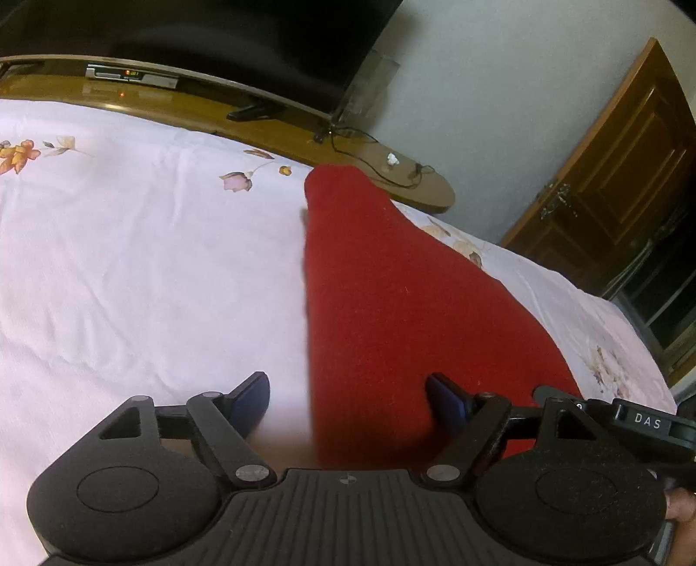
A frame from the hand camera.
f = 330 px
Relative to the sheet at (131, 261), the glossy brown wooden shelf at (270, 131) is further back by 44.7 centimeters.
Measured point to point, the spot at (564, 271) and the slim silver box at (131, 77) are 186.2 centimeters apart.
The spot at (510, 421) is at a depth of 8.9 centimeters.
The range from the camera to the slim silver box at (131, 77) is 46.8 centimeters.
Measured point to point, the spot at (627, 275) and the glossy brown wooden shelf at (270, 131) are 354.5 centimeters apart.
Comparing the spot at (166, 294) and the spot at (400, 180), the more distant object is the spot at (400, 180).
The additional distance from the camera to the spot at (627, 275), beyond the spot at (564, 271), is 105.5 centimeters.
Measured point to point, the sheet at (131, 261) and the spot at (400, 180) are 72.8 centimeters apart.
